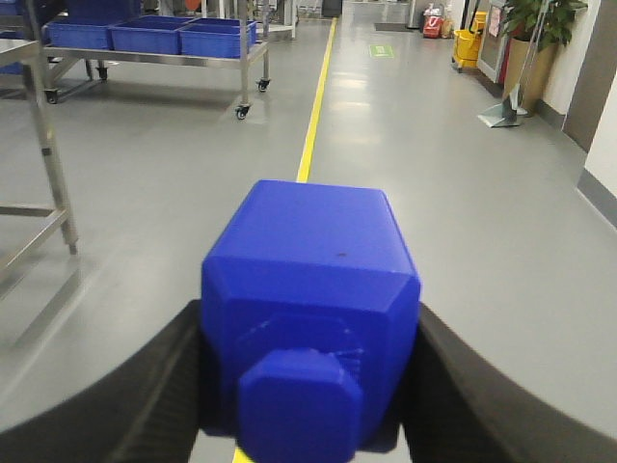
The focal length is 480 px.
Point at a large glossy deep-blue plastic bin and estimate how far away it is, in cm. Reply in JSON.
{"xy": [311, 282], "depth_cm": 9.7}
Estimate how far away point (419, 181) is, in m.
2.556
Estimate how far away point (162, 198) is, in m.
2.270
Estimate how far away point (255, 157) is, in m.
2.742
